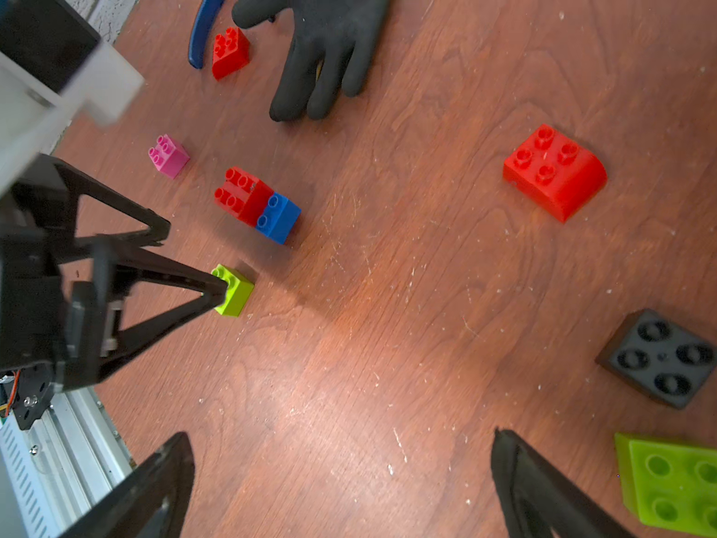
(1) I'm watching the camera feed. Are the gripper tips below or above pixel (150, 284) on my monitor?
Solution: In the picture, the gripper tips are below pixel (150, 284).
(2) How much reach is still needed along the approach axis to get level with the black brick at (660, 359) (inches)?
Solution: The black brick at (660, 359): 2.1 inches.
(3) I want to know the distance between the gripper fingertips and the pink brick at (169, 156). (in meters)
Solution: Something like 0.350 meters.
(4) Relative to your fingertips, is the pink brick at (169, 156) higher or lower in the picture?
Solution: In the picture, the pink brick at (169, 156) appears higher than the fingertips.
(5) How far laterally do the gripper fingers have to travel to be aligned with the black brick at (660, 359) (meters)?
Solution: It comes to 0.149 meters right.
